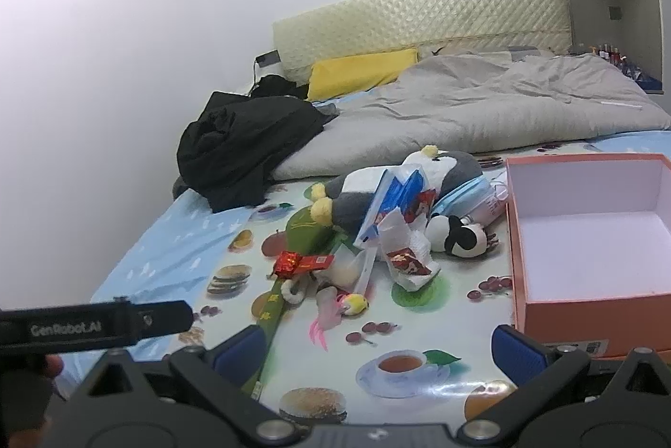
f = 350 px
1. Which one's further back, the yellow pillow at pixel (359, 73) or the small panda plush at pixel (454, 238)?
yellow pillow
2. what is distance of the grey duvet at pixel (552, 109) to the camera
[cm] Roughly is fine. Just the number.
78
3. What is the real-world size of the small panda plush at pixel (454, 238) at its longest? [cm] Roughly is fine. Just the number.
12
